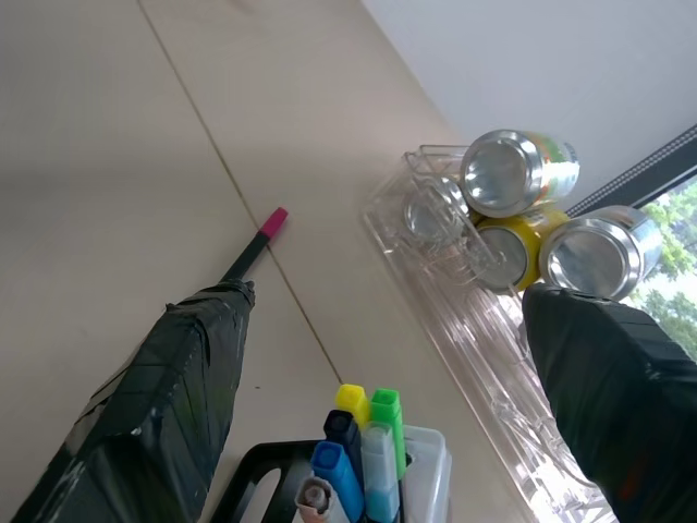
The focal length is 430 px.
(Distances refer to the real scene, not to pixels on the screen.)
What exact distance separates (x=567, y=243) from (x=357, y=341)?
0.147m

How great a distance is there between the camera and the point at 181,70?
33.2cm

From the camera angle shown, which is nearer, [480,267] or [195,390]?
[195,390]

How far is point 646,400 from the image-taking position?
0.202ft

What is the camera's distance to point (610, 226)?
26.2cm

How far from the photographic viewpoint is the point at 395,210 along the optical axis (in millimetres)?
319

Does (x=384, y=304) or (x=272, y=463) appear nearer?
(x=272, y=463)

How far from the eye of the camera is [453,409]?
0.988 ft

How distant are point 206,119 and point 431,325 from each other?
0.760 feet

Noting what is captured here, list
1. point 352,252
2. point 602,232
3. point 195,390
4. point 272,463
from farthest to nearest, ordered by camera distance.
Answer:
point 352,252 → point 602,232 → point 272,463 → point 195,390

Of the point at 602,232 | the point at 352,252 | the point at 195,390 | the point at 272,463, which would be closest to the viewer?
the point at 195,390

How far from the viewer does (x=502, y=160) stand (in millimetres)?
281

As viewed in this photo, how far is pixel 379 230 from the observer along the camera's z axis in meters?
0.369

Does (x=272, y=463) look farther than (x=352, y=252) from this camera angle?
No

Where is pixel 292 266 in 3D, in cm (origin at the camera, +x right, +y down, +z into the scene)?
(-3.5, 0.3, 29.0)

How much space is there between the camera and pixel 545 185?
0.299 metres

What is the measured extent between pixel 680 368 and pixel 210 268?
22.8 centimetres

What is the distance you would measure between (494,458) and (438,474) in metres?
0.158

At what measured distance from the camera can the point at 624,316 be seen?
0.073 metres

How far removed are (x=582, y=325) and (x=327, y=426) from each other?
9.1 centimetres

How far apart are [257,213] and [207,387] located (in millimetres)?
236

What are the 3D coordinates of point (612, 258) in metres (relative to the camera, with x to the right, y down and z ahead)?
(0.160, -0.002, 0.255)

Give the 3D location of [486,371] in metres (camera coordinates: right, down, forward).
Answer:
(0.107, 0.082, 0.322)
